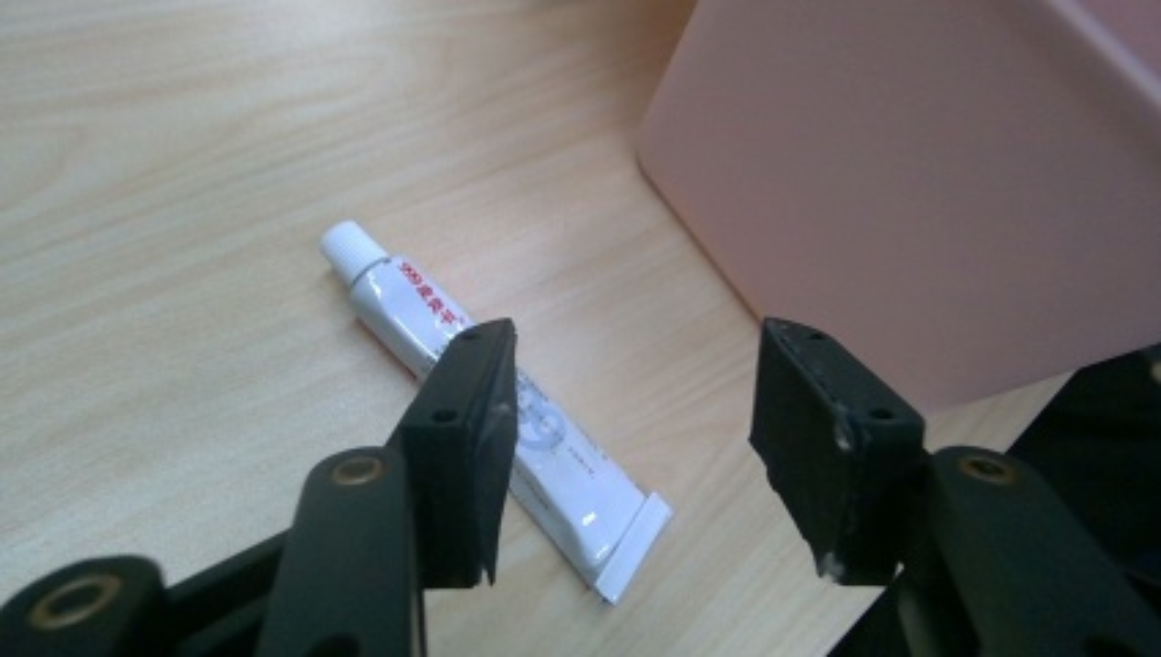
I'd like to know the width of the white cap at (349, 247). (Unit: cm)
It measures about 1.3 cm.
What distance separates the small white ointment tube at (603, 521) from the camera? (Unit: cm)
The small white ointment tube at (603, 521) sits about 16.6 cm away.
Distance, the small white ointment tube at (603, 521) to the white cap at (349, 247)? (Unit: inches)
~4.2 in
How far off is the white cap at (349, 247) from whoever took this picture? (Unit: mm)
I'd say 171 mm.
